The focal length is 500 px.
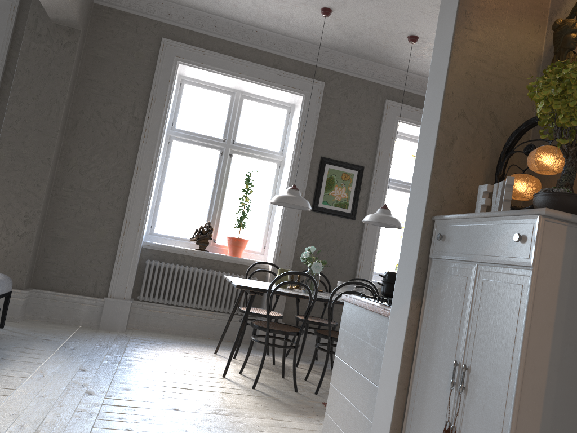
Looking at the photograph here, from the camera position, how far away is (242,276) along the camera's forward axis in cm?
537

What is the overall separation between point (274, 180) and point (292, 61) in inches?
52.8

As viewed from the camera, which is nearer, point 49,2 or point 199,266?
point 49,2

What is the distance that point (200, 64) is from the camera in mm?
5187

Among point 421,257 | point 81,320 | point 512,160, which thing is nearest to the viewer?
point 421,257

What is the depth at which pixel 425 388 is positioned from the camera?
1.92 m

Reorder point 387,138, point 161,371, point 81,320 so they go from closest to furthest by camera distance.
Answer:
point 161,371 → point 81,320 → point 387,138

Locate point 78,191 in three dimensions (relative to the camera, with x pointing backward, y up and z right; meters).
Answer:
(-4.85, 0.24, -2.26)

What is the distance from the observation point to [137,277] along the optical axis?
5.18m

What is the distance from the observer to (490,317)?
1.62 m

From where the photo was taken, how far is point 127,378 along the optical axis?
3.42 meters

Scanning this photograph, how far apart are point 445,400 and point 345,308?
1.19 m

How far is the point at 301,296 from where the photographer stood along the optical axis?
4038 millimetres

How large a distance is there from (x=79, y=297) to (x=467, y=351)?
4148 millimetres

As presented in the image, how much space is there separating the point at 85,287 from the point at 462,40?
416 cm

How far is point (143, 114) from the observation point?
5.04 metres

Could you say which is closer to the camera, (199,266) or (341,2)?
(341,2)

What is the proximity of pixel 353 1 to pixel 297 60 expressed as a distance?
1237 mm

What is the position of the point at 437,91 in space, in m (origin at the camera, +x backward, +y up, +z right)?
(-2.20, 0.55, 0.56)

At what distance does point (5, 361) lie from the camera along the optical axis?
3.32 meters

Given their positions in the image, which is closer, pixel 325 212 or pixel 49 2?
pixel 49 2

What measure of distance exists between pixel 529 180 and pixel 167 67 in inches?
164

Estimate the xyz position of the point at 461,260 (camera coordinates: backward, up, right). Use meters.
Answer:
(-1.83, -0.16, 0.56)
